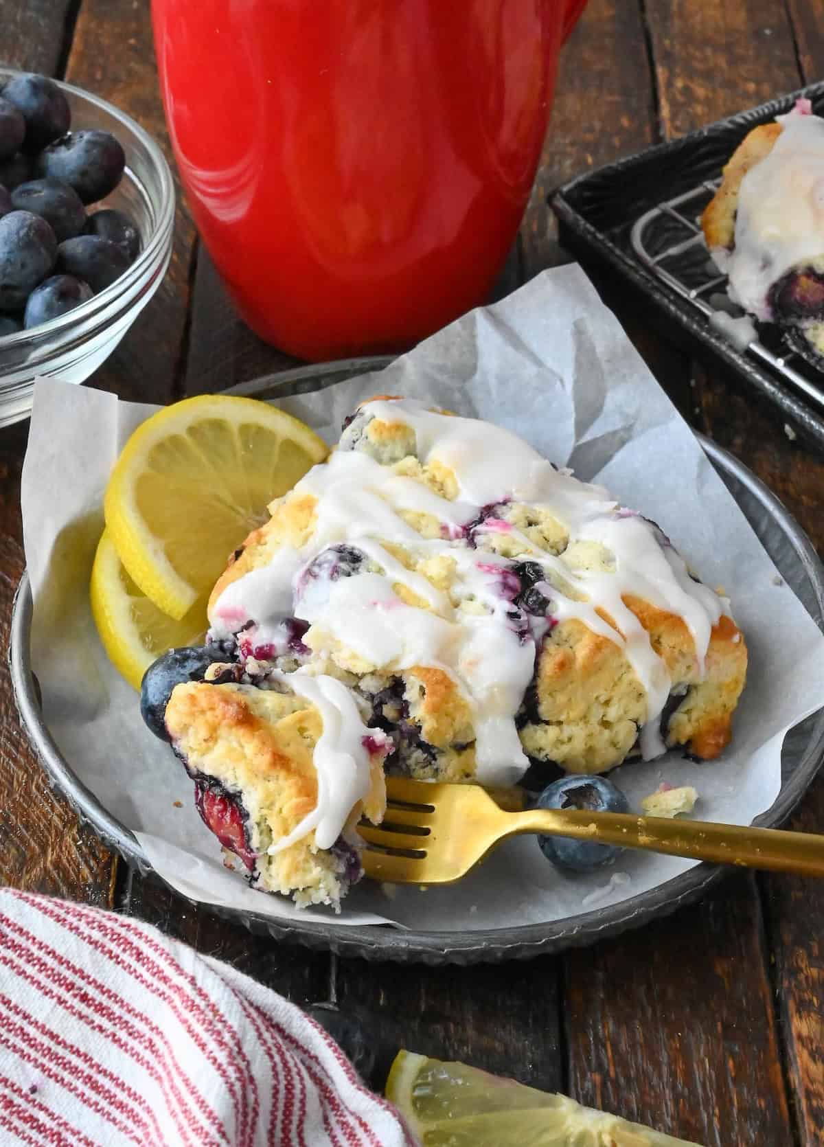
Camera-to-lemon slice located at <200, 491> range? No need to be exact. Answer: 43 cm
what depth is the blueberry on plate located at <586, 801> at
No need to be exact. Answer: 37 cm
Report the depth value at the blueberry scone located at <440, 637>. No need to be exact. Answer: 38 cm
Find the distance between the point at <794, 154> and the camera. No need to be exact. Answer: 50 cm
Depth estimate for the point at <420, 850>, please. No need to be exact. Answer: 37 cm
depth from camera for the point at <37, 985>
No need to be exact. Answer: 34 cm
